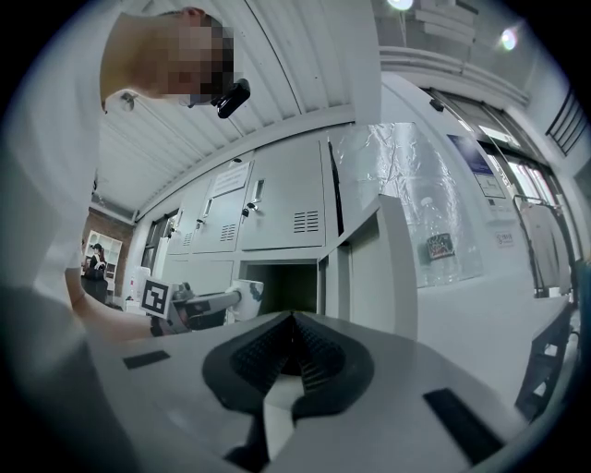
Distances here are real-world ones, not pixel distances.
the spot at <218, 117> distance from the spot at <287, 301>: 190.8 cm.
which nearer the spot at <379, 160> vs the spot at <218, 117>: The spot at <379, 160>.
depth reading for the spot at <311, 235>: 36.1 cm.
the spot at <221, 306> vs the spot at <311, 115> nearer: The spot at <221, 306>.
